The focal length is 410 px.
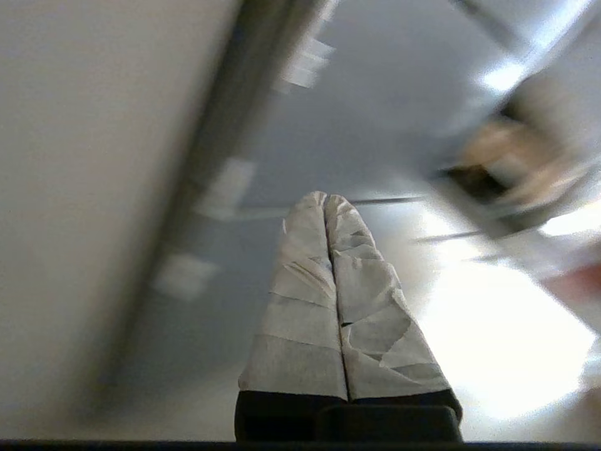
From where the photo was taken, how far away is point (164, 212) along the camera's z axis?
566 millimetres

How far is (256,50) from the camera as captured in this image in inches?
17.09

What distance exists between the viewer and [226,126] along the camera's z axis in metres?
0.512

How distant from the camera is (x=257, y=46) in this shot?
0.429 m

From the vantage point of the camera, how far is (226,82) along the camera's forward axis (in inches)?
17.82

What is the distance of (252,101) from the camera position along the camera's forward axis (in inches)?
19.56

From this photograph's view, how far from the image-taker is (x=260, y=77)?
472 millimetres

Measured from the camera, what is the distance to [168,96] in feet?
1.351

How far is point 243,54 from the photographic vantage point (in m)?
0.432
